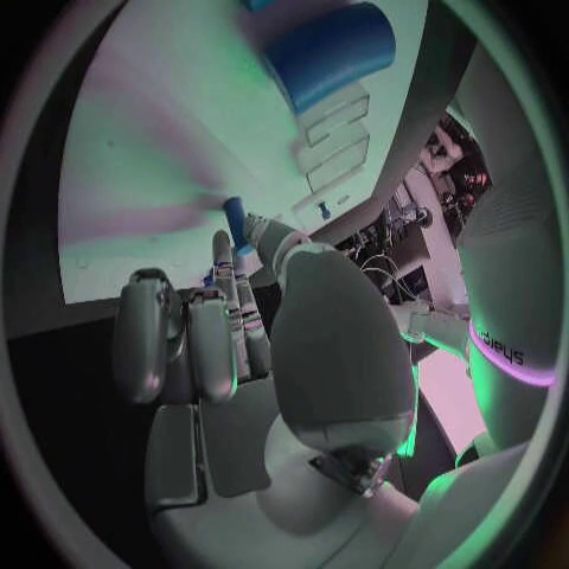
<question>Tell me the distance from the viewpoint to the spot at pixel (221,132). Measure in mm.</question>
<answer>~77 millimeters</answer>
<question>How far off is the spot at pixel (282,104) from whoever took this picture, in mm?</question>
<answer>~78 millimeters</answer>
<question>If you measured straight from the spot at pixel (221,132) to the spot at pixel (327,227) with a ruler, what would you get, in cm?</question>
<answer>~34.0 centimeters</answer>
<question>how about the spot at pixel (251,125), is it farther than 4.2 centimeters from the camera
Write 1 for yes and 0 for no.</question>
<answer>1</answer>
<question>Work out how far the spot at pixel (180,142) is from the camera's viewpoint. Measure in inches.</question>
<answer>~2.7 inches</answer>
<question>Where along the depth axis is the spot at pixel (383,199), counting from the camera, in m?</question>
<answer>~0.392 meters</answer>
